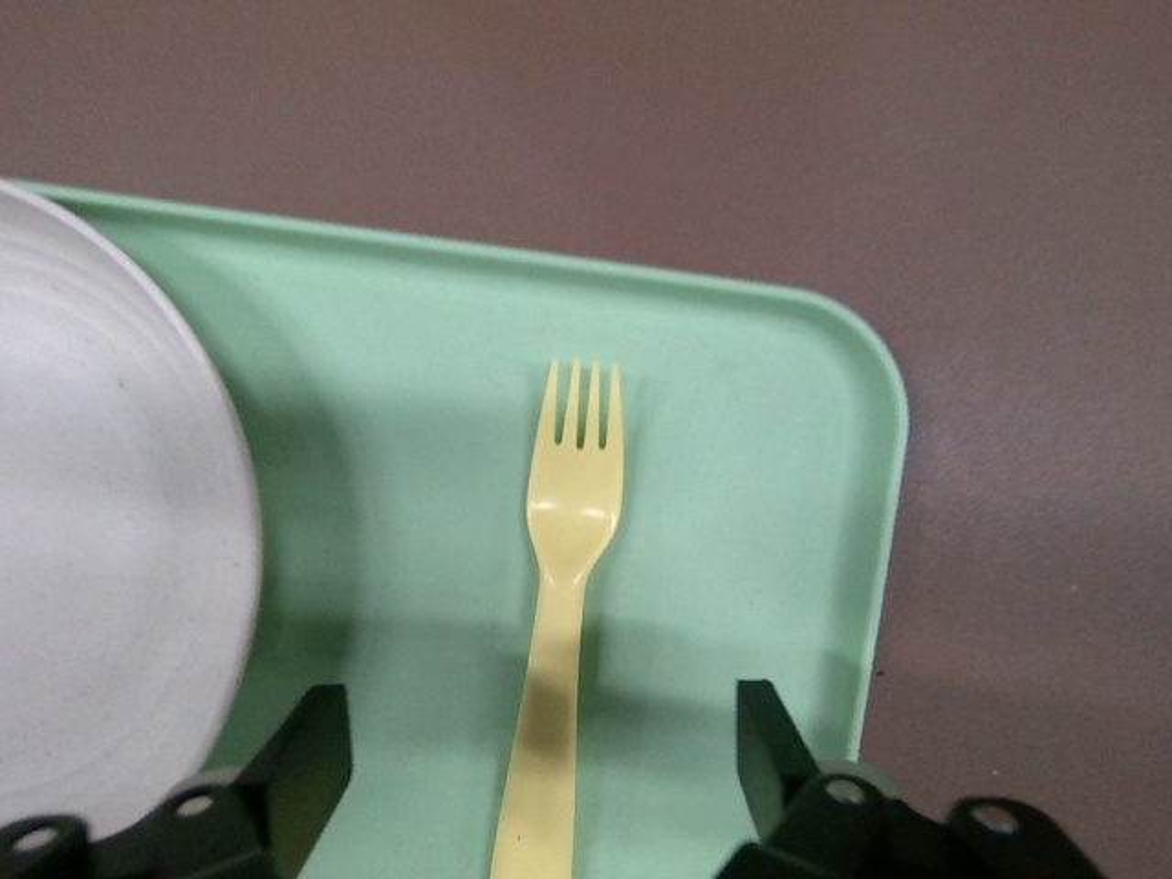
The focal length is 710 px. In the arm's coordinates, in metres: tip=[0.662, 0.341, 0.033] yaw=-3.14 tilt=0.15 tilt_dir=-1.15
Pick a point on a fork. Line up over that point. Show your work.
Fork: pixel (564, 605)
Going straight down, the gripper lands at: (554, 671)
Offset right in the picture: about 0.003 m
Offset up in the picture: about 0.017 m
Picture right, in the arm's axes = (cos(yaw), sin(yaw)) = (cos(-3.14), sin(-3.14)) = (-1.000, -0.002)
Picture up, in the arm's axes = (-sin(yaw), cos(yaw)) = (0.002, -1.000)
Move = offset right * picture right + offset up * picture up = 0.003 * (-1.000, -0.002) + 0.017 * (0.002, -1.000) = (-0.003, -0.017) m
Target = tip + move = (0.662, 0.341) + (-0.003, -0.017) = (0.659, 0.324) m
Length of the move = sqrt((-0.003)^2 + (-0.017)^2) = 0.017 m
Lined up before moving (within 0.02 m)? 0.017 < 0.02, so yes
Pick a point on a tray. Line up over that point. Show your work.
Tray: pixel (770, 477)
Going straight down, the gripper lands at: (554, 671)
Offset right in the picture: about 0.059 m
Offset up in the picture: about 0.051 m
Picture right, in the arm's axes = (cos(yaw), sin(yaw)) = (cos(-3.14), sin(-3.14)) = (-1.000, -0.002)
Picture up, in the arm's axes = (-sin(yaw), cos(yaw)) = (0.002, -1.000)
Move = offset right * picture right + offset up * picture up = 0.059 * (-1.000, -0.002) + 0.051 * (0.002, -1.000) = (-0.059, -0.051) m
Target = tip + move = (0.662, 0.341) + (-0.059, -0.051) = (0.603, 0.290) m
Length of the move = sqrt((-0.059)^2 + (-0.051)^2) = 0.078 m
Lined up before moving (within 0.02 m)? 0.078 >= 0.02, so no
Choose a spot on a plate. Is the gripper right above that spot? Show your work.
Plate: pixel (103, 531)
Going straight down, the gripper lands at: (554, 671)
Offset right in the picture: about -0.120 m
Offset up in the picture: about 0.038 m
Picture right, in the arm's axes = (cos(yaw), sin(yaw)) = (cos(-3.14), sin(-3.14)) = (-1.000, -0.002)
Picture up, in the arm's axes = (-sin(yaw), cos(yaw)) = (0.002, -1.000)
Move = offset right * picture right + offset up * picture up = -0.120 * (-1.000, -0.002) + 0.038 * (0.002, -1.000) = (0.120, -0.038) m
Target = tip + move = (0.662, 0.341) + (0.120, -0.038) = (0.782, 0.303) m
Length of the move = sqrt(0.120^2 + (-0.038)^2) = 0.126 m
Lined up (within 0.02 m)? 0.126 >= 0.02, so no
